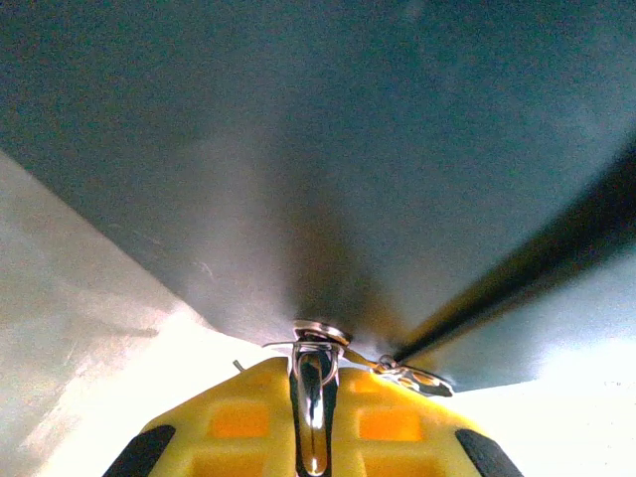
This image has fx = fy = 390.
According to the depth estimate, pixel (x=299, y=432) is 6.6 cm from the camera.
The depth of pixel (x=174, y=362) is 12.2 cm.
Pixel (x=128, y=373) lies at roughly 9.7 cm from the camera.
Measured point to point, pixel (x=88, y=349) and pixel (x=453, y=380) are 8.0 cm apart.
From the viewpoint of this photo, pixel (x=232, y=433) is 7.1 cm away.
